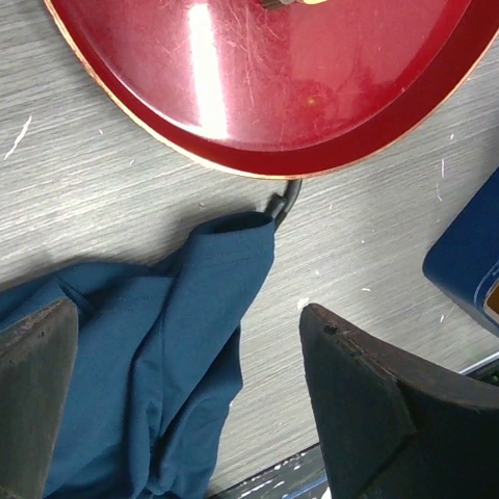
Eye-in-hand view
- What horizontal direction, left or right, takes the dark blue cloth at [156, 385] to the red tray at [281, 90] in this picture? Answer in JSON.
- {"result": "right"}
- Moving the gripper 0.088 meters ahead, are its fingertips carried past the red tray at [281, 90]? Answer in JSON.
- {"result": false}
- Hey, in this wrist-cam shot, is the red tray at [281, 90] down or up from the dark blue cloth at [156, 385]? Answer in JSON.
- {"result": "up"}
